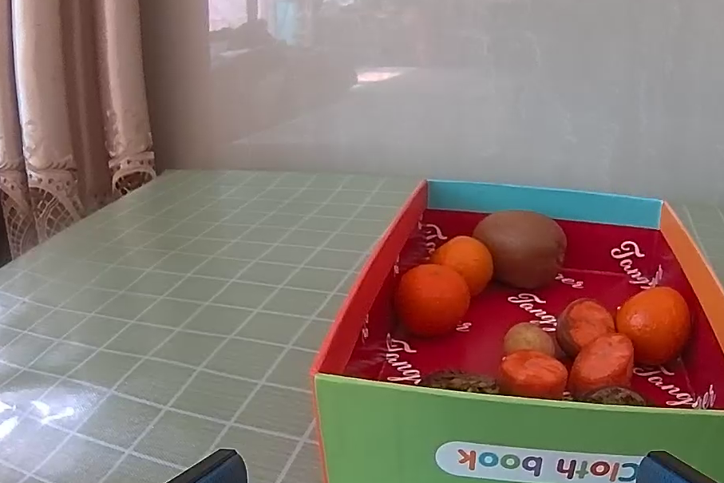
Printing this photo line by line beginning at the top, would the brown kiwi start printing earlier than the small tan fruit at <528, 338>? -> yes
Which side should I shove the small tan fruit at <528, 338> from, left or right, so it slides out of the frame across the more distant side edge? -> right
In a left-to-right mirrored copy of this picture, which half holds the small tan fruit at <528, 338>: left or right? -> left
